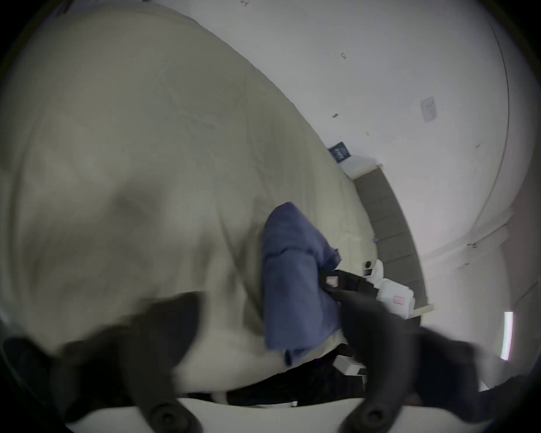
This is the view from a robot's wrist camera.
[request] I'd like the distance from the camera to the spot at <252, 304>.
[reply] That's 0.158 metres.
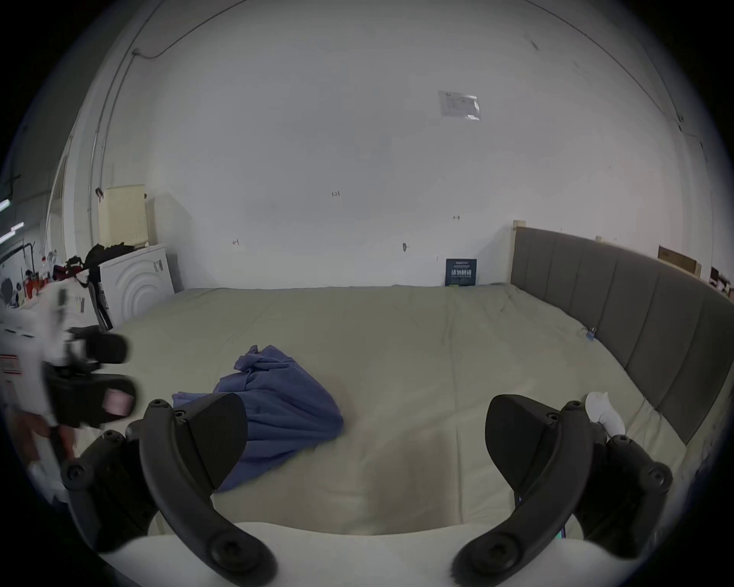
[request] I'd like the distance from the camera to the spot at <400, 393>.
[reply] That's 0.398 metres.
